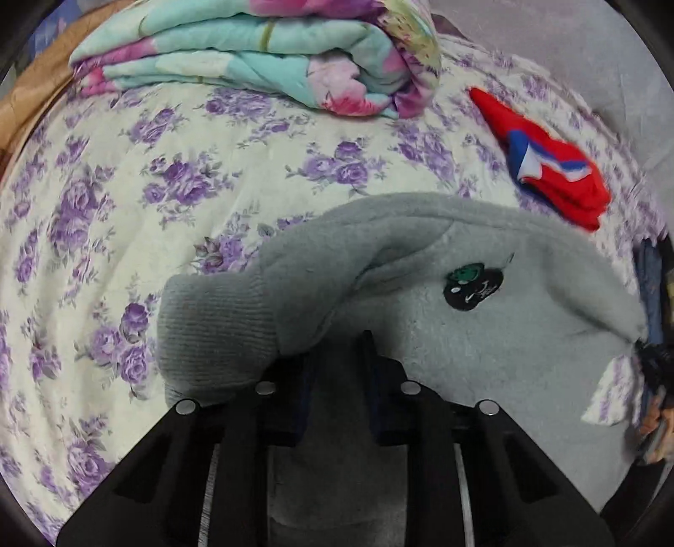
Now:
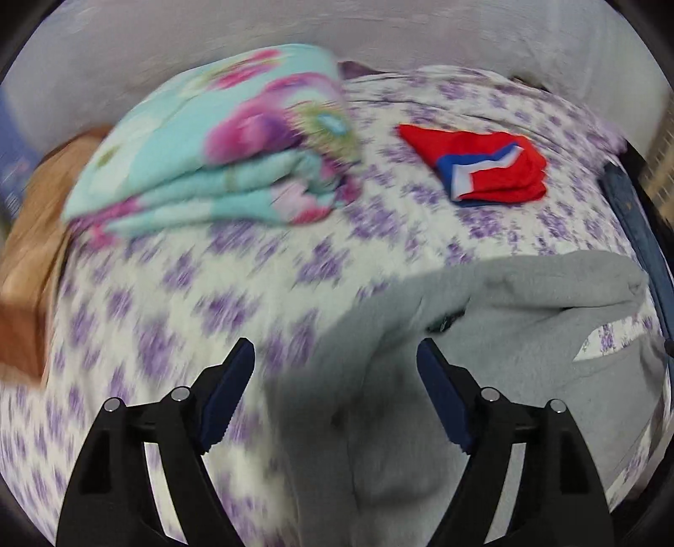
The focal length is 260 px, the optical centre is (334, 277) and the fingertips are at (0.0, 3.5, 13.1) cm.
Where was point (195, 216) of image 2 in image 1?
[205, 70]
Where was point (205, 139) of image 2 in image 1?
out of view
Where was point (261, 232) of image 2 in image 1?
[276, 106]
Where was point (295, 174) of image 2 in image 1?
[351, 53]
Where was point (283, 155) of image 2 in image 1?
[346, 24]
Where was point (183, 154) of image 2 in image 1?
out of view
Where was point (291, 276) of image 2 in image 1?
[293, 164]
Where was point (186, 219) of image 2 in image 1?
[194, 72]
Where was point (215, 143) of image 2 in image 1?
out of view
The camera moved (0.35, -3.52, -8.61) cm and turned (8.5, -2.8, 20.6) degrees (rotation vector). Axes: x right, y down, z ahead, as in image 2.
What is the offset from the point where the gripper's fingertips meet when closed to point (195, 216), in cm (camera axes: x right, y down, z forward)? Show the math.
Same point in image 1: (205, 70)
Lens distortion: too large to triangulate
Estimated depth ≈ 26.2 cm
Right of the camera ≈ -16.0 cm
Down from the camera ≈ -7.0 cm
Offset = (right, down, depth) - fingertips = (-16.0, -7.0, 26.2) - (0.0, 3.5, 13.1) = (-16.0, -10.5, 13.1) cm
Between the fingers? no
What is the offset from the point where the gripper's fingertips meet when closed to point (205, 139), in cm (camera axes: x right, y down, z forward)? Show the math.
Same point in image 1: out of view, so can't triangulate
Estimated depth ≈ 21.1 cm
Right of the camera ≈ -13.0 cm
Down from the camera ≈ -13.9 cm
Offset = (right, down, depth) - fingertips = (-13.0, -13.9, 21.1) - (0.0, 3.5, 13.1) = (-13.0, -17.4, 8.0) cm
Between the fingers? no
